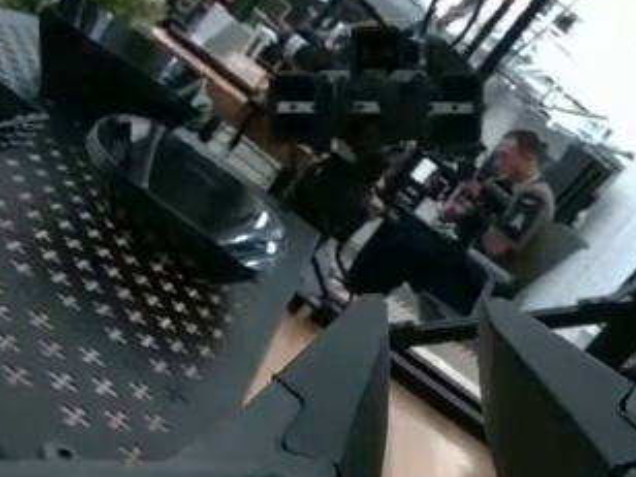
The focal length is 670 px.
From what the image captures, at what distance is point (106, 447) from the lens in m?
0.16

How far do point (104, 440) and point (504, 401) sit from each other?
106 mm

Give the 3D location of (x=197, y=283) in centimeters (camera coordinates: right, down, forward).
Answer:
(-4.6, 1.7, 26.5)

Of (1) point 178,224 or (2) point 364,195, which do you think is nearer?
(1) point 178,224

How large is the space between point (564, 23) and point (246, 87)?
244.1 cm

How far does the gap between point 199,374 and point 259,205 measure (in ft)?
0.33

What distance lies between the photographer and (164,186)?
0.913 feet

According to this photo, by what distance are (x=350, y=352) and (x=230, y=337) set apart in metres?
0.17

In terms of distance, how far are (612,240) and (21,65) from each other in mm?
3471

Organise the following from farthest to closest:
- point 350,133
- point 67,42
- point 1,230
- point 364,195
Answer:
point 364,195 → point 350,133 → point 67,42 → point 1,230

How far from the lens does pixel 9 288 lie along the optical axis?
18.8cm

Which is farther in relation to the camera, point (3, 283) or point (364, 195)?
point (364, 195)

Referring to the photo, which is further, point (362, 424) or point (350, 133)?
point (350, 133)

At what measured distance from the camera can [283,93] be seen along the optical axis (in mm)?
596

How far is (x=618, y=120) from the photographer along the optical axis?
350.0 centimetres

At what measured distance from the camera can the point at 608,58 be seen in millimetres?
3524

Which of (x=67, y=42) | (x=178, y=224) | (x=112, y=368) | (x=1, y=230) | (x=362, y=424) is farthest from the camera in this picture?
(x=67, y=42)

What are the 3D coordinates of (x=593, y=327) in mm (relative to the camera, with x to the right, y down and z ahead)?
(333, 107, 781)

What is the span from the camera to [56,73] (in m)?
0.33

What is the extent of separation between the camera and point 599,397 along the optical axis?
0.228 ft

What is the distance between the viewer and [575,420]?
66 mm

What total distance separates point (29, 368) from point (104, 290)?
0.180 feet

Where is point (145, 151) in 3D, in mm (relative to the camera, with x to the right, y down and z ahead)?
(-71, -36, 285)
